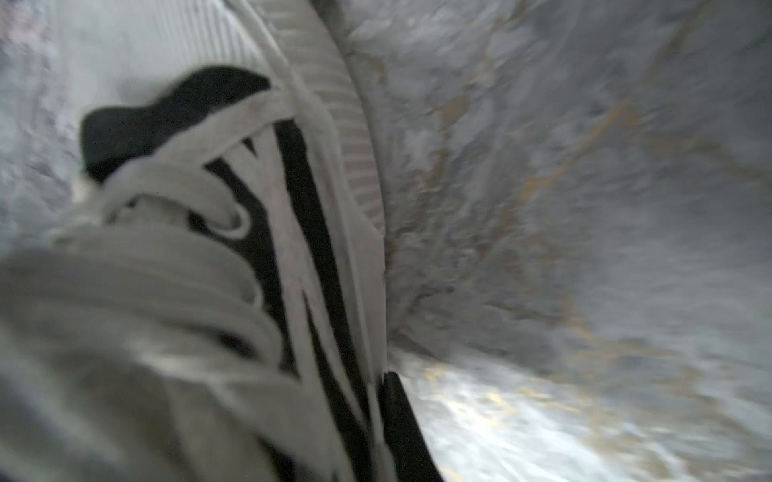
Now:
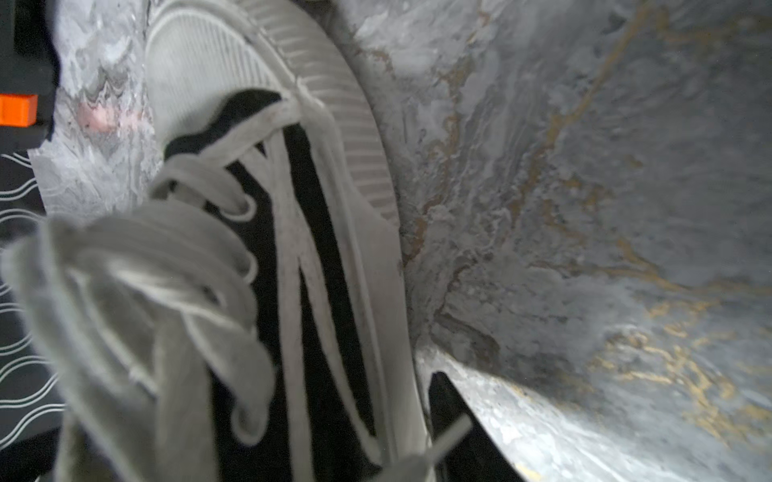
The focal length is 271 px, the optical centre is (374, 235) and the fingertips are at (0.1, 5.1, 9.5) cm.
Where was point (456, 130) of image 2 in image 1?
[440, 165]
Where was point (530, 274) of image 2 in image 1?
[484, 311]
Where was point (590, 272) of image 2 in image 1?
[533, 318]
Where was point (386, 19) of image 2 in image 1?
[387, 28]
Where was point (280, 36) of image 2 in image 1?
[271, 7]
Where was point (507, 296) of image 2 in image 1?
[460, 326]
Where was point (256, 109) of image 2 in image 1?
[240, 94]
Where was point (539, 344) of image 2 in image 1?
[480, 371]
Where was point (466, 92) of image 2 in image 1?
[456, 131]
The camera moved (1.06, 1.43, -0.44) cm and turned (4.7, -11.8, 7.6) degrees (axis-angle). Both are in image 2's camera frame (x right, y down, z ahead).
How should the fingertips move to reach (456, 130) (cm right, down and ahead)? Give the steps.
In image 1: (440, 165)
Lens distortion: small
With the camera's turn undone = (440, 165) rotated by (-4.7, 11.8, -7.6) degrees = (492, 172)
Parallax in y = 172 − 130 = 42 px
Pixels from centre = 172 − 235 = -63 px
Depth = (focal length × move down − pixels from centre × move ahead) / parallax = (271 × 1.43 − (-63) × (-0.44)) / 42 = (387.53 − 27.72) / 42 = 359.81 / 42 = 8.6 cm
Right of the camera ≈ 2.6 cm
Down from the camera ≈ -3.1 cm
From the fingertips = (right, down, depth) − fingertips = (2.6, -3.1, 8.6) − (0.1, 5.1, 9.5) = (2.5, -8.2, -0.9) cm
If I closed now, would that point be between the fingertips? no
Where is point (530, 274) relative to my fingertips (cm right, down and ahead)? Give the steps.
In image 1: (484, 311)
Lens distortion: small
With the camera's turn undone = (484, 311) rotated by (-4.7, 11.8, -7.6) degrees = (573, 325)
Parallax in y = 325 − 274 = 51 px
Pixels from centre = 325 − 235 = 90 px
Depth = (focal length × move down − pixels from centre × move ahead) / parallax = (271 × 1.43 − 90 × (-0.44)) / 51 = (387.53 − (-39.6)) / 51 = 427.13 / 51 = 8.4 cm
Right of the camera = (x − centre x) × depth / focal length = (530 − 374) × 8.4 / 271 = 4.8 cm
Down from the camera = (y − centre y) × depth / focal length = (274 − 235) × 8.4 / 271 = 1.2 cm
From the fingertips = (right, down, depth) − fingertips = (4.8, 1.2, 8.4) − (0.1, 5.1, 9.5) = (4.7, -3.9, -1.1) cm
If I closed now, would that point be between the fingertips? no
